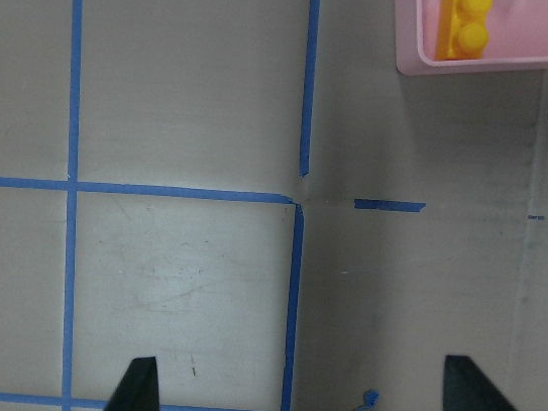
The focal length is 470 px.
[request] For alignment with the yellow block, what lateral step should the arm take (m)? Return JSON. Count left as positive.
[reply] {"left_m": -0.160}
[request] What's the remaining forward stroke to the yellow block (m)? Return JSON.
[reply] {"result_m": 0.280}
